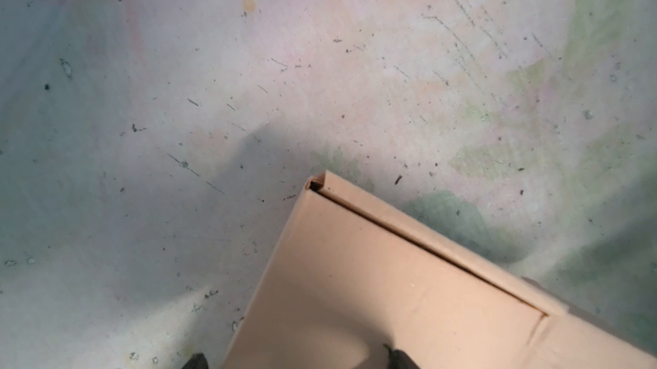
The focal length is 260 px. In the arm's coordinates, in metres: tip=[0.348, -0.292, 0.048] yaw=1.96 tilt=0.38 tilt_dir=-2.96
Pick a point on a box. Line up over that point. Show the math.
Box: pixel (367, 281)
Where the gripper would land: (298, 355)
Error right in the picture ≈ 0.023 m
Error up in the picture ≈ 0.029 m
Picture right, in the arm's axes = (cos(yaw), sin(yaw)) = (cos(1.96), sin(1.96)) = (-0.379, 0.925)
Picture up, in the arm's axes = (-sin(yaw), cos(yaw)) = (-0.925, -0.379)
Move = error right * picture right + error up * picture up = 0.023 * (-0.379, 0.925) + 0.029 * (-0.925, -0.379) = (-0.036, 0.010) m
New position = tip + move = (0.348, -0.292) + (-0.036, 0.010) = (0.312, -0.282) m
Length of the move = sqrt((-0.036)^2 + 0.010^2) = 0.037 m
Lined up before the move (within 0.02 m)? 0.037 >= 0.02, so no
